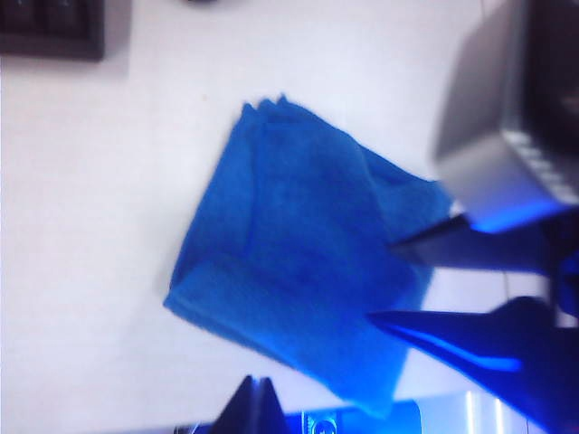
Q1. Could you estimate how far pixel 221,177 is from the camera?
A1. 9.8 in

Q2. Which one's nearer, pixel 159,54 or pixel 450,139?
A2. Pixel 450,139

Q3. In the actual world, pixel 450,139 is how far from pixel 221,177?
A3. 6.9 in

